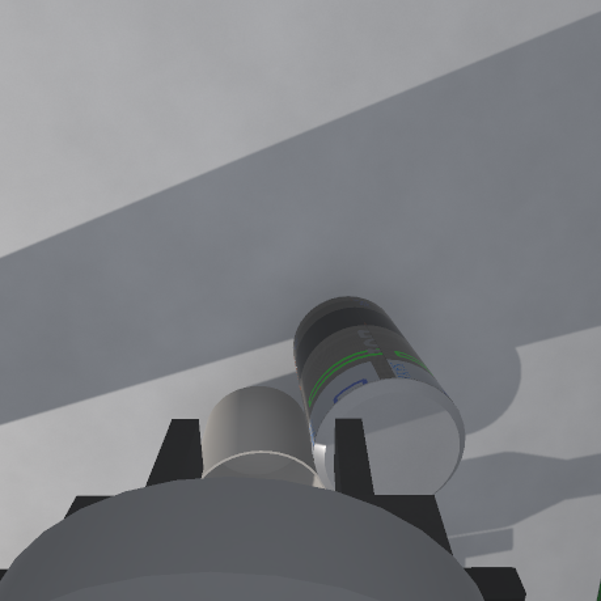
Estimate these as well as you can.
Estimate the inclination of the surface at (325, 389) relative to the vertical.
Approx. 0°.
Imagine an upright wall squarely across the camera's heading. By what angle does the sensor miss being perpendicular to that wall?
Approx. 18°.
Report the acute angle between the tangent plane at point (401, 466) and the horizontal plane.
Approx. 0°.
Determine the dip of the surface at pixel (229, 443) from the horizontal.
Approx. 88°.
